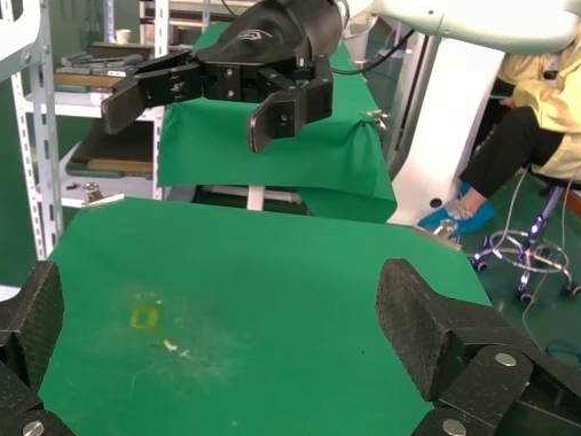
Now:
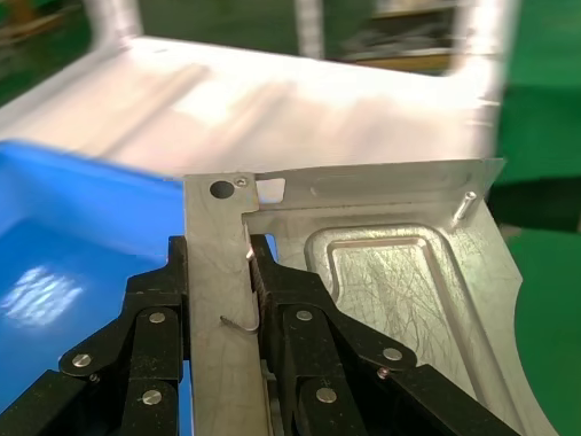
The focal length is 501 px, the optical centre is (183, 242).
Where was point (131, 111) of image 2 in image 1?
out of view
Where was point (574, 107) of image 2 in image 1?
[211, 124]
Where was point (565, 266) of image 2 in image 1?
[148, 223]
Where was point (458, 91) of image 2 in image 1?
[14, 29]
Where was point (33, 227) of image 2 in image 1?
out of view
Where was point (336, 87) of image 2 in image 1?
out of view
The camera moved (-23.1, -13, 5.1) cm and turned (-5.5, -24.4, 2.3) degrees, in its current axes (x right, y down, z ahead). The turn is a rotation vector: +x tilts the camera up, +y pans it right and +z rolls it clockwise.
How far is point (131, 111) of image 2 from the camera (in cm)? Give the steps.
Match in image 1: out of view, so can't triangulate
Depth ≈ 56.8 cm
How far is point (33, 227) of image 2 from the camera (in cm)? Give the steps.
Match in image 1: out of view, so can't triangulate
Depth ≈ 43.4 cm
